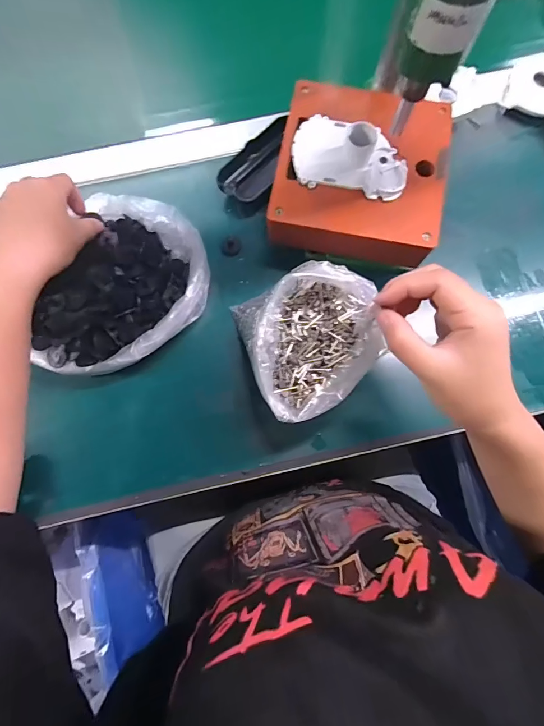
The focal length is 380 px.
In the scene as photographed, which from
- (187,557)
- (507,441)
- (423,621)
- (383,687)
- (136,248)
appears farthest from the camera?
(187,557)

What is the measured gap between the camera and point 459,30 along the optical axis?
0.21 m

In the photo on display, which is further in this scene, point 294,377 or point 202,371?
point 202,371

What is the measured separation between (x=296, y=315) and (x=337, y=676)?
228 millimetres

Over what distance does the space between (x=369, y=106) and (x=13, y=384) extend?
404 millimetres

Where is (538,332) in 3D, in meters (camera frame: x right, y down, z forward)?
(0.271, -0.031, 0.383)

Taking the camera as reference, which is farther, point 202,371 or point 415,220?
point 202,371

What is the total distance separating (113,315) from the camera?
351mm

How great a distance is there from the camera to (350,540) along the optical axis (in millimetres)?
283

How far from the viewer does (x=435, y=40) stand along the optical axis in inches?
8.54

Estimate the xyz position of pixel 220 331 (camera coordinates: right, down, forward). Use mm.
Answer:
(-54, -32, 390)

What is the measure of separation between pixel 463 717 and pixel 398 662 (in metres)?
0.03

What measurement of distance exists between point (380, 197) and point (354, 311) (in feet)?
0.37

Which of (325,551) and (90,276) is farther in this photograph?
(90,276)

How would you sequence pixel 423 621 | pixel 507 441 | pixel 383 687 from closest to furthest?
pixel 383 687 → pixel 423 621 → pixel 507 441

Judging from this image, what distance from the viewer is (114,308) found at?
350mm

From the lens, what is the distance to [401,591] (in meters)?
0.22

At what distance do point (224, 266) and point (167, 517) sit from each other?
447mm

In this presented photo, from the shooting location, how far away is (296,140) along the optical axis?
0.34 m

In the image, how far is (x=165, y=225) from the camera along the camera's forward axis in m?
0.37

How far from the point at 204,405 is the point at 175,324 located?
88 millimetres

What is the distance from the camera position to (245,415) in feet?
1.25

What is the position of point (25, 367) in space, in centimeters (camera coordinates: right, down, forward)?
(-18.4, 0.3, 28.1)
